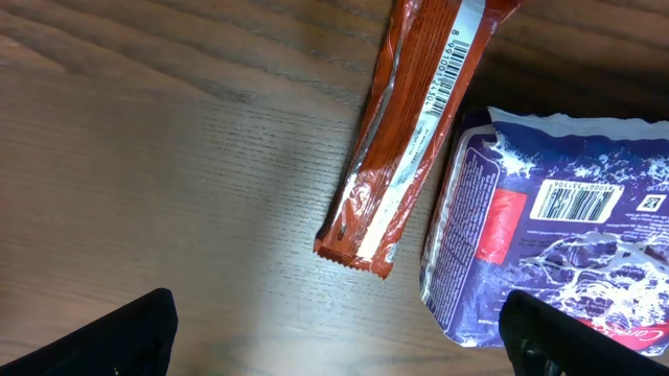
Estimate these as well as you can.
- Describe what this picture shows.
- A shiny reddish-brown wrapped bar and a purple package with white patches lie on a dark wooden surface. Both have barcodes showing. Two black gripper fingers reach in from the bottom of the view.
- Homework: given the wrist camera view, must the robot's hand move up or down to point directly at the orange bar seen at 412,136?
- Camera frame says up.
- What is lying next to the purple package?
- A slim reddish-brown wrapper is next to it.
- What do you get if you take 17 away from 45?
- Taking 17 away from 45 leaves 28.
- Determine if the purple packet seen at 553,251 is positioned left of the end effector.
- No.
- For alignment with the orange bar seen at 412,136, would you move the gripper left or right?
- Pretty sure it's right.
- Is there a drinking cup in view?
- No, there isn't one.
